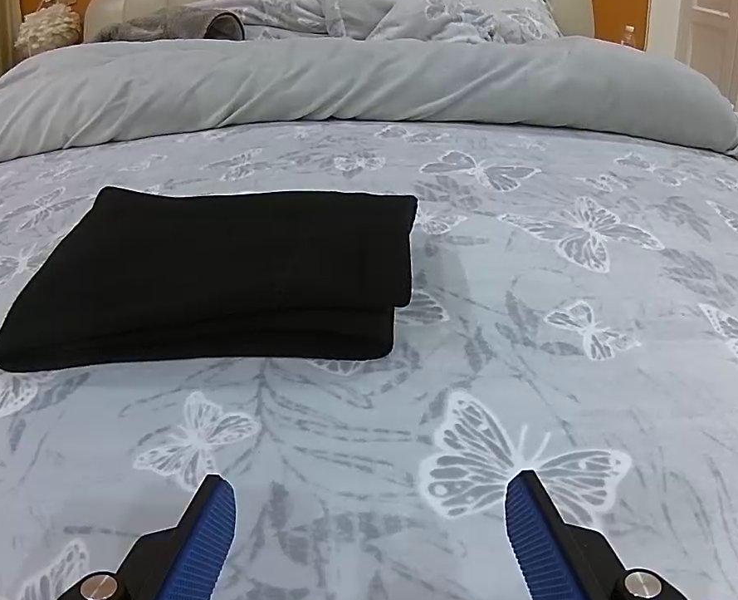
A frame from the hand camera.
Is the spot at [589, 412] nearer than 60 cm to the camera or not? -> yes
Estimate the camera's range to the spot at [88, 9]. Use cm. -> around 153.5 cm
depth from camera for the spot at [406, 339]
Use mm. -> around 347 mm
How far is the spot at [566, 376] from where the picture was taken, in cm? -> around 31.1 cm
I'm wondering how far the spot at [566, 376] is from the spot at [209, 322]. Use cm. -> around 23.1 cm
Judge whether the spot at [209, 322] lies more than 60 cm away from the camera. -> no
